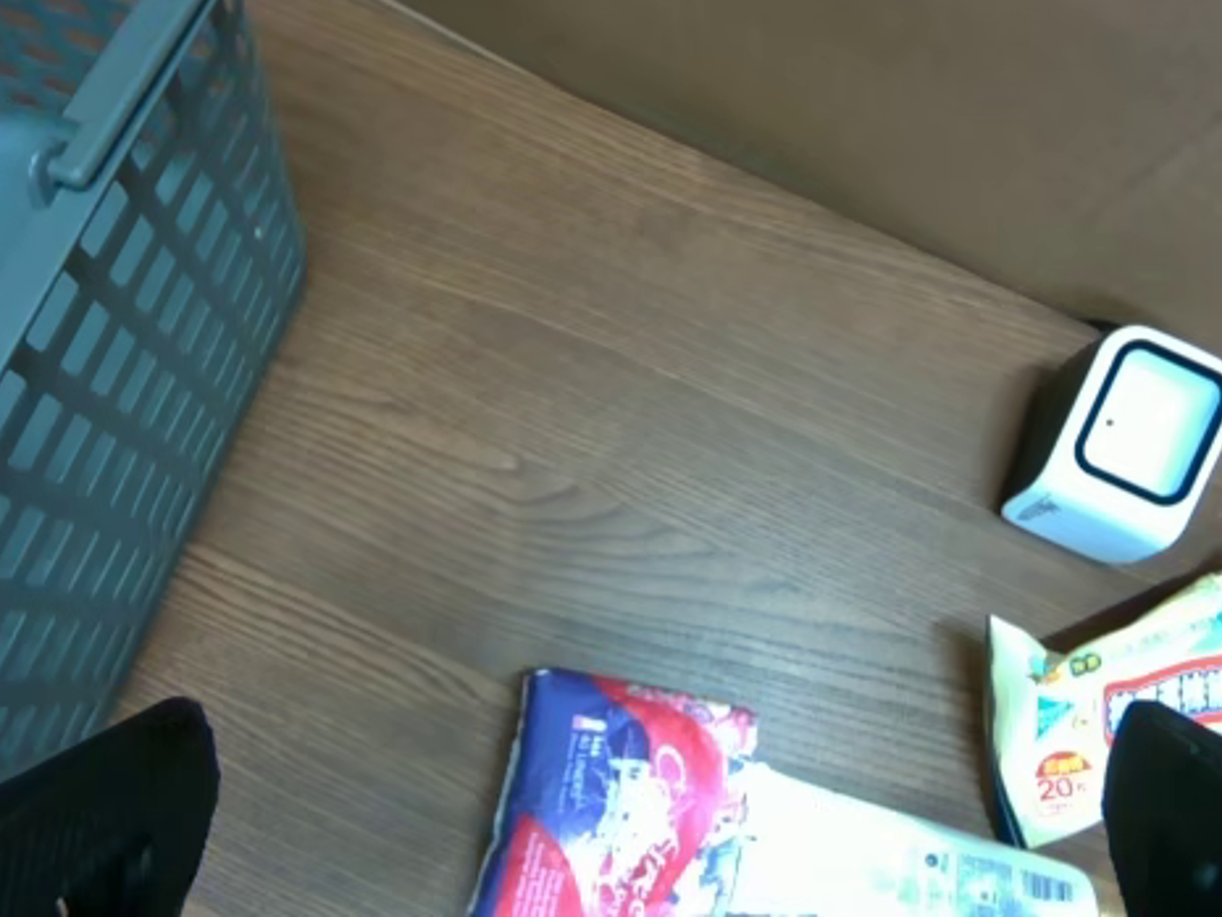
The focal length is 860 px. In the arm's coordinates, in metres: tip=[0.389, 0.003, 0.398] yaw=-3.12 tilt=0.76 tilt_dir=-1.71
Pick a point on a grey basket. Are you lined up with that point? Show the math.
Grey basket: pixel (56, 245)
Spot straight below the gripper: (534, 713)
Offset right in the picture ≈ -0.154 m
Offset up in the picture ≈ 0.132 m
Picture right, in the arm's axes = (cos(yaw), sin(yaw)) = (cos(-3.12), sin(-3.12)) = (-1.000, -0.022)
Picture up, in the arm's axes = (-sin(yaw), cos(yaw)) = (0.022, -1.000)
Move = offset right * picture right + offset up * picture up = -0.154 * (-1.000, -0.022) + 0.132 * (0.022, -1.000) = (0.157, -0.129) m
New position = tip + move = (0.389, 0.003) + (0.157, -0.129) = (0.546, -0.126) m
Length of the move = sqrt(0.157^2 + (-0.129)^2) = 0.203 m
Lined up (within 0.02 m)? 0.203 >= 0.02, so no
